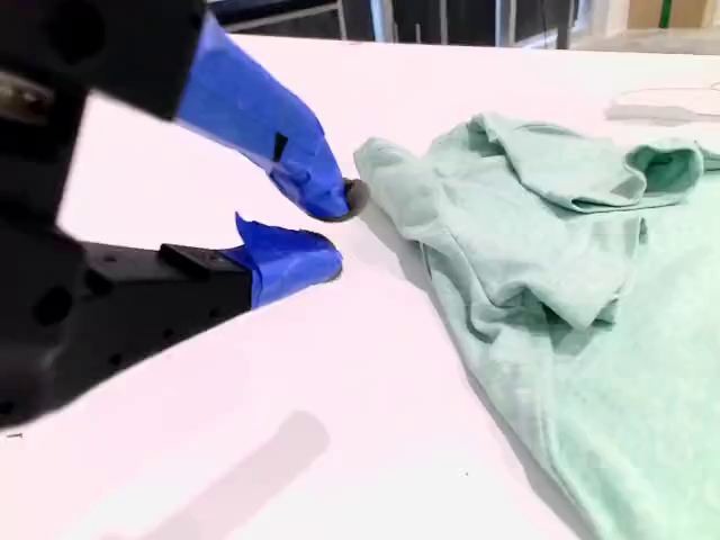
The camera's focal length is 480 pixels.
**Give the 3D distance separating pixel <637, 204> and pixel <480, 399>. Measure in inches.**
5.6

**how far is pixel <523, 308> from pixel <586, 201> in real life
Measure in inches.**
3.5

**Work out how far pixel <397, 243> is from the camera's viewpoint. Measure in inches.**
9.1

